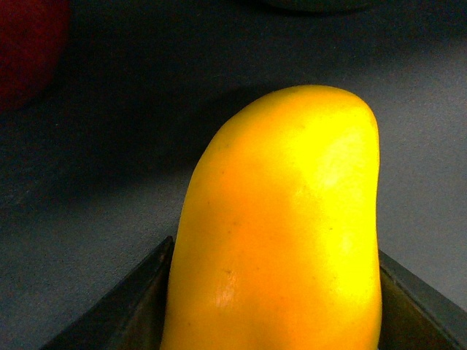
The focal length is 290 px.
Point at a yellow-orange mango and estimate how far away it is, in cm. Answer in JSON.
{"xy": [284, 233], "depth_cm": 6.7}
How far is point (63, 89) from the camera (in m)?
0.114
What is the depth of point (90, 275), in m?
0.112
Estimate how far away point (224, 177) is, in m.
0.072
